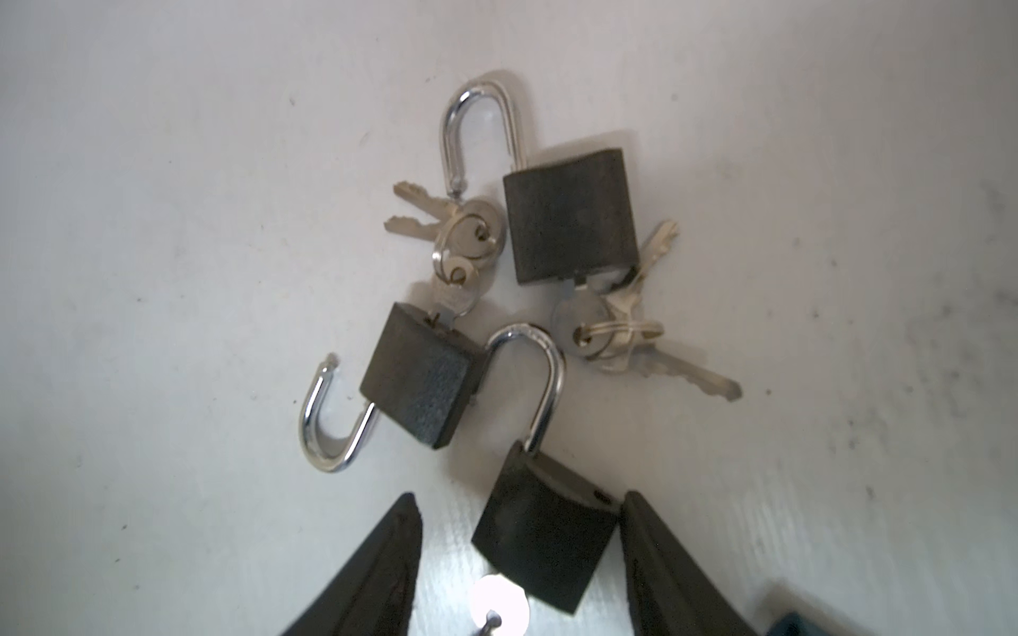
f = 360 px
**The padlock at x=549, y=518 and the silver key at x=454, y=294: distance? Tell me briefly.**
Looks like 6 centimeters.

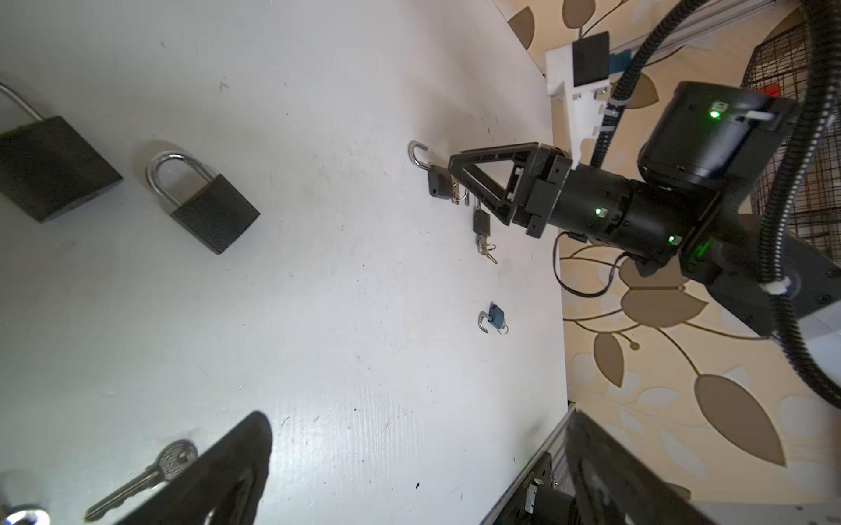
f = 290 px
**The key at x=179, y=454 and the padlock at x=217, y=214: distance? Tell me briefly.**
Looks like 12 centimeters.

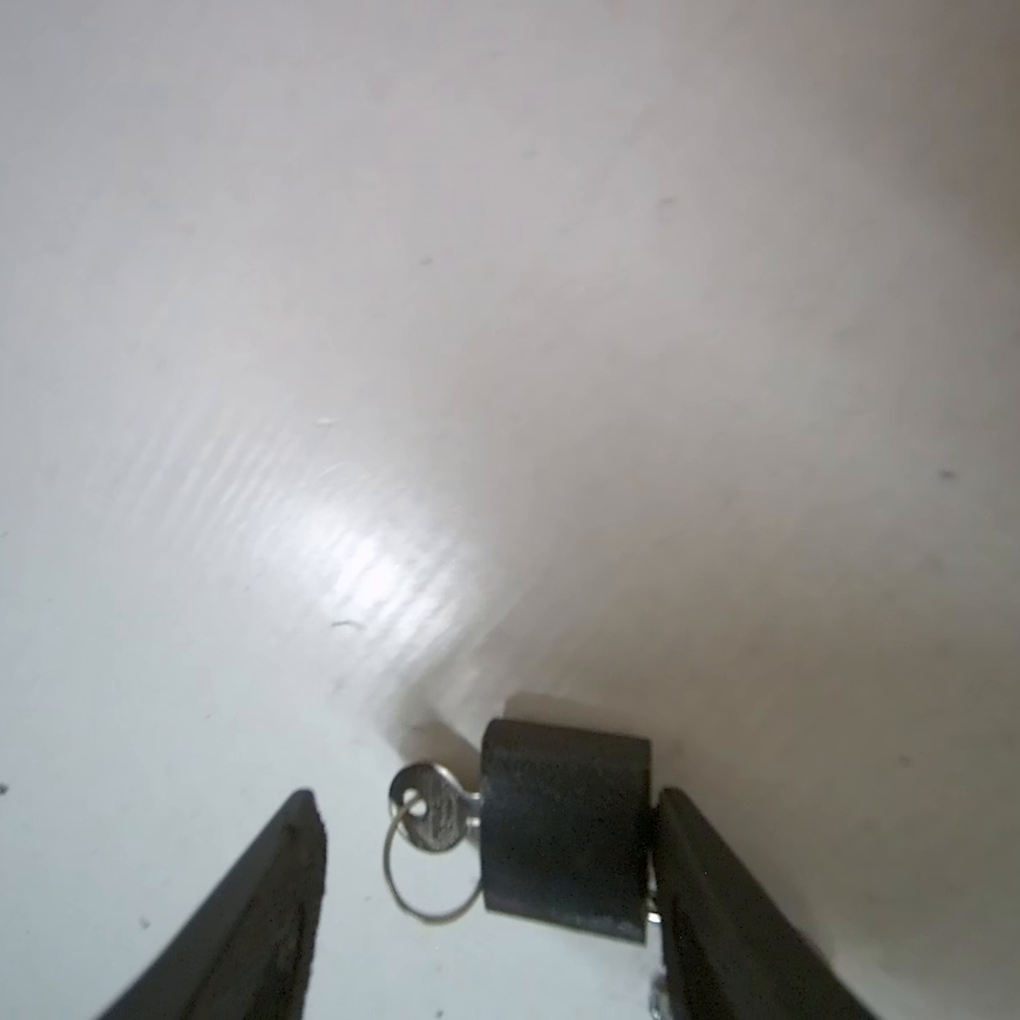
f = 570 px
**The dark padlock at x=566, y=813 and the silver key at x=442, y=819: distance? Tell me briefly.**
Looks like 3 centimeters.

